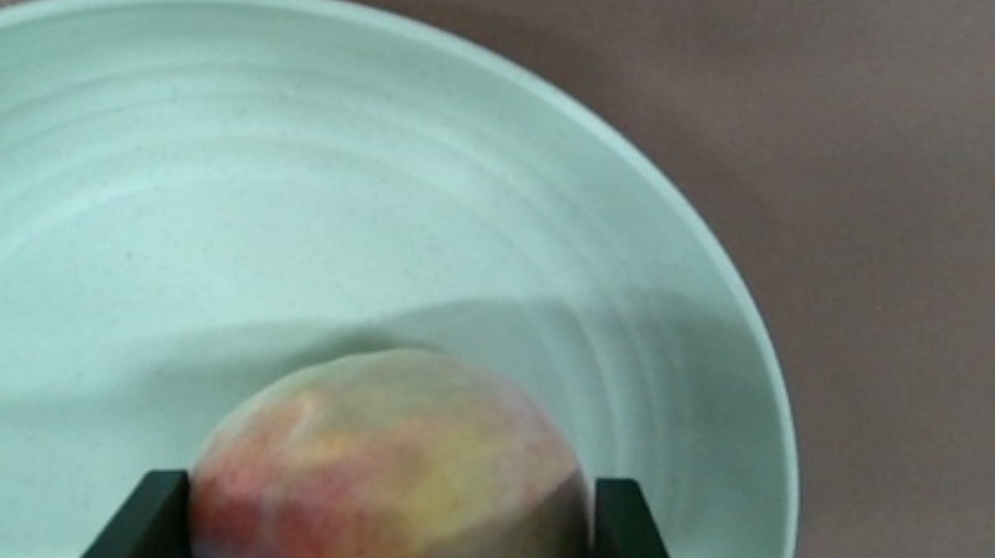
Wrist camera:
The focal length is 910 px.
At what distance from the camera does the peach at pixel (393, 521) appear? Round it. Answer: approximately 13cm
